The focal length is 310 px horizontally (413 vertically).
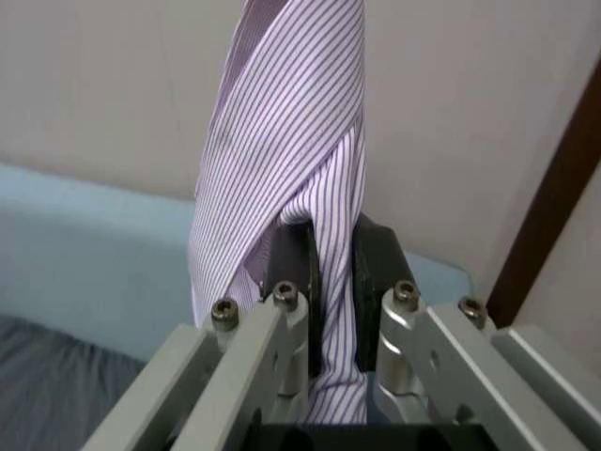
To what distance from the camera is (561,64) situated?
1.443ft

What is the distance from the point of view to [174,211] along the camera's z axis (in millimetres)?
740

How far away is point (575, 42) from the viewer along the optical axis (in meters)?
0.43

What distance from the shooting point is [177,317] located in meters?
0.80

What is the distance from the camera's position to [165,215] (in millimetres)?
739

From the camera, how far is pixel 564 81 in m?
0.45

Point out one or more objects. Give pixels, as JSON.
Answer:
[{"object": "striped cloth", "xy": [282, 159]}]

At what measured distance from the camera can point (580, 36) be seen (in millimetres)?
421
